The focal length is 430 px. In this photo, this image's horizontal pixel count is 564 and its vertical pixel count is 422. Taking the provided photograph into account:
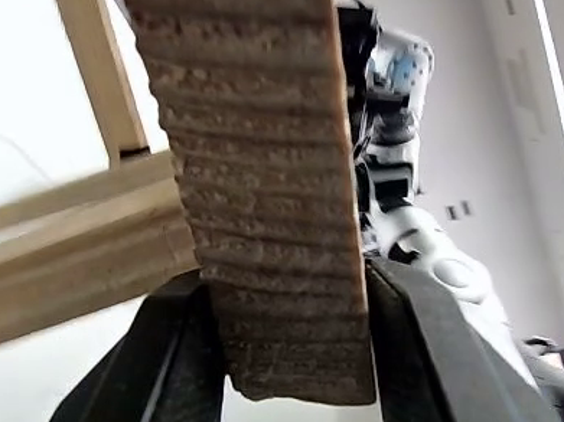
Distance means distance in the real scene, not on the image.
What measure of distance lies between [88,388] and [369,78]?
1.153 feet

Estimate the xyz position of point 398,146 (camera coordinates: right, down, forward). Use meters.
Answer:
(0.117, -0.064, 0.440)

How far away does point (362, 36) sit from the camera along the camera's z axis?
1.041ft

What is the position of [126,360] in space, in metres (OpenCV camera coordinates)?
(-0.023, 0.022, 0.063)

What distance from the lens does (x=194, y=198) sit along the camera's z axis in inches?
2.94

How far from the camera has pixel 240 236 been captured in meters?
0.076

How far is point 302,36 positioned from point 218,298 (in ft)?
0.153

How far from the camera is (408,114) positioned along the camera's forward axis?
422 mm

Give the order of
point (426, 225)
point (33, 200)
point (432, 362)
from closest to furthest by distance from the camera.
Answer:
point (432, 362), point (33, 200), point (426, 225)

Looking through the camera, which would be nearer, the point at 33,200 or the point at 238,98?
the point at 238,98

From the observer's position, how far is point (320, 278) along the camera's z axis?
0.077 meters

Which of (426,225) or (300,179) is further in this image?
(426,225)

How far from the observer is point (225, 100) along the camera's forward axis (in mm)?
71

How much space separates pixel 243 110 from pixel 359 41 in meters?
0.275

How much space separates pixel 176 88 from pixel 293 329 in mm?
47

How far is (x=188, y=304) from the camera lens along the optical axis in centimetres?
7.4

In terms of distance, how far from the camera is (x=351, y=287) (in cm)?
7.6
